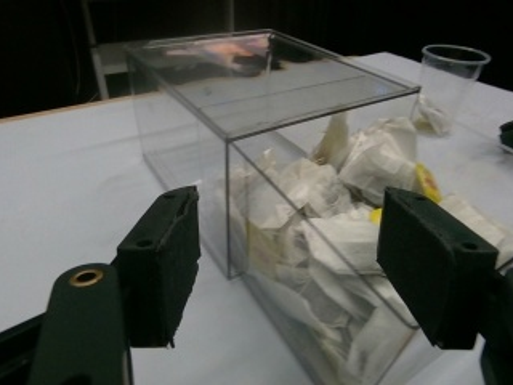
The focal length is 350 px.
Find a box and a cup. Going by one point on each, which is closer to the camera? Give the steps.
Box: at (276, 125), depth ≈ 18.9 cm
Cup: at (452, 63), depth ≈ 37.2 cm
Comparison: 18.9 < 37.2
Closer: box
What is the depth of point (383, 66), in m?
0.643
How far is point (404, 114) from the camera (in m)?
0.250
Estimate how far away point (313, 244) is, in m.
0.145
